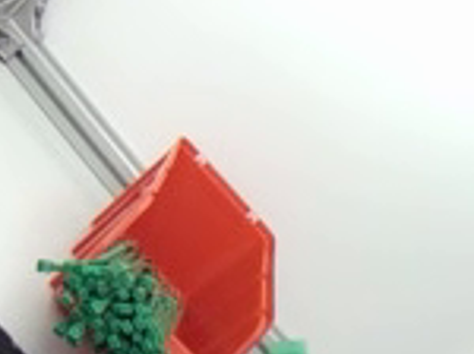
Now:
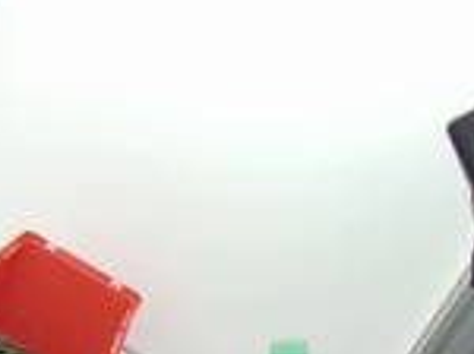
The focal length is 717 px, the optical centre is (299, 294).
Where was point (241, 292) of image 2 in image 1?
[356, 254]
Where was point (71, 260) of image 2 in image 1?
[217, 180]
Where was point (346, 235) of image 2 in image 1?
[472, 236]
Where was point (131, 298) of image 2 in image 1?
[264, 236]
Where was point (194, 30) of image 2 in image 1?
out of view
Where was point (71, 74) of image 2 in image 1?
out of view
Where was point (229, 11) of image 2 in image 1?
out of view
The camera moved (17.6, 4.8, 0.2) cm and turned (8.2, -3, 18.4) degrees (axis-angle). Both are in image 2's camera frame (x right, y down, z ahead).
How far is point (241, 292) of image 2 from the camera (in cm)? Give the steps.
In image 1: (356, 254)
Lens distortion: small
With the camera's turn undone = (356, 254) rotated by (-8.2, 3, -18.4) degrees = (394, 333)
Disparity in x = 394 - 241 = 153 px
Pixels from centre = 394 - 299 = 95 px
Depth = (focal length * move right - pixels from centre * move ahead) / disparity = (717 * 17.6 - 95 * 0.2) / 153 = (12619.2 - 19) / 153 = 12600.2 / 153 = 82.4 cm
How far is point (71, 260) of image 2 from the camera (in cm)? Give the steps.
In image 1: (217, 180)
Lens distortion: too large to triangulate
Estimated depth ≈ 71.1 cm
